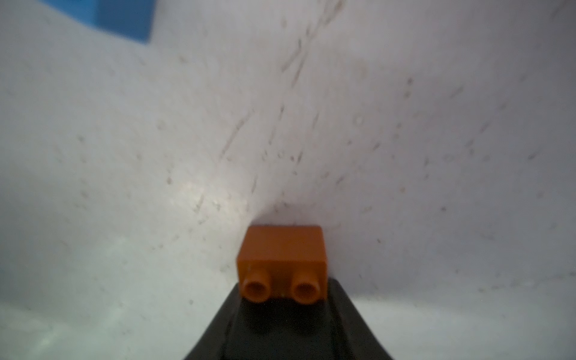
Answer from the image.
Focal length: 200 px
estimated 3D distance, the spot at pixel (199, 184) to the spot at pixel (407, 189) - 3 in
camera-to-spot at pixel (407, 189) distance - 3 in
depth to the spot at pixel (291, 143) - 3 in
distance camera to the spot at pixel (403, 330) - 4 in
